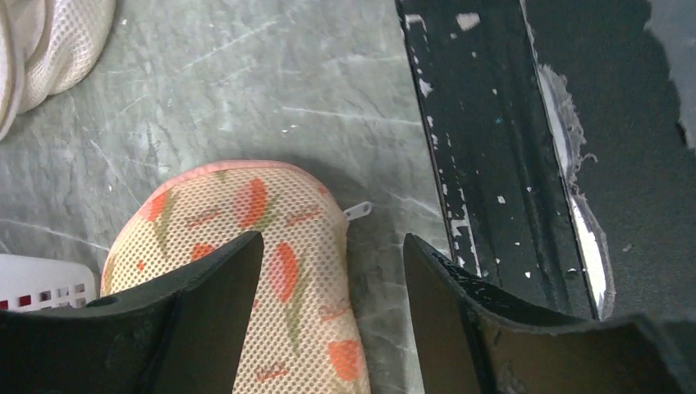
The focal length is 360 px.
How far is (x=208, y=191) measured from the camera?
212 mm

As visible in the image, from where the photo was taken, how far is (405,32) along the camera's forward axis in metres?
0.210

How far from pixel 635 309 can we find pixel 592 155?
0.076 meters

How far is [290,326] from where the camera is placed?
0.586 ft

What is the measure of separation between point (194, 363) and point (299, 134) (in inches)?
6.62

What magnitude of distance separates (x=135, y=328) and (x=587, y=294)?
0.196m

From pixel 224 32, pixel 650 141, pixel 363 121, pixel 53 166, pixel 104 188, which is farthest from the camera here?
pixel 53 166

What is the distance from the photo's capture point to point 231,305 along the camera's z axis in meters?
0.109

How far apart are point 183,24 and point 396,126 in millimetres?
184

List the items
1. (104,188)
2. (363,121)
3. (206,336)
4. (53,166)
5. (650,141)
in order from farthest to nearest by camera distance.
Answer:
(53,166) > (104,188) > (363,121) > (650,141) > (206,336)

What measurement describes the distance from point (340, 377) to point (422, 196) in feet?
0.344

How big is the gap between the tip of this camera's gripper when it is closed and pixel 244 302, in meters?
0.044

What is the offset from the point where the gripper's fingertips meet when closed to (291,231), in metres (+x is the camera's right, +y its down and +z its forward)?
(-0.023, 0.000, 0.039)

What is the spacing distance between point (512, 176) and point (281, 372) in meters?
0.158

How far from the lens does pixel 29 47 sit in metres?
0.281

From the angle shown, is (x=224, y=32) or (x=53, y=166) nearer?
(x=224, y=32)

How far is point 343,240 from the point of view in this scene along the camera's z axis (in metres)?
0.186

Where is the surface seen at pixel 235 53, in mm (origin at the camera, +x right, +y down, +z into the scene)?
(-79, -102, 248)

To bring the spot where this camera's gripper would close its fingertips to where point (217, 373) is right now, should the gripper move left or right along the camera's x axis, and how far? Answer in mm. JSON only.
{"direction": "left", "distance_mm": 30}

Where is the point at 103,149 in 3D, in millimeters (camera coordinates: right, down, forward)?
(-200, -41, 288)

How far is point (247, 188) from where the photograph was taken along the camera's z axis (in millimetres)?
206

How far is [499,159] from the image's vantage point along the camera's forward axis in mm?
190

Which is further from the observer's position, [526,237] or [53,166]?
[53,166]

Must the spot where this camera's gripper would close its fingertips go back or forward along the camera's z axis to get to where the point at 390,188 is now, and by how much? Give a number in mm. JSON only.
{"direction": "forward", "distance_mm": 61}

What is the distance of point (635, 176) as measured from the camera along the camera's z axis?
6.58 inches

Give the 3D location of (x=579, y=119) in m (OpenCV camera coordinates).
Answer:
(0.117, -0.040, 0.176)

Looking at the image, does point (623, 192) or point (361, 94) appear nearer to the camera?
point (623, 192)
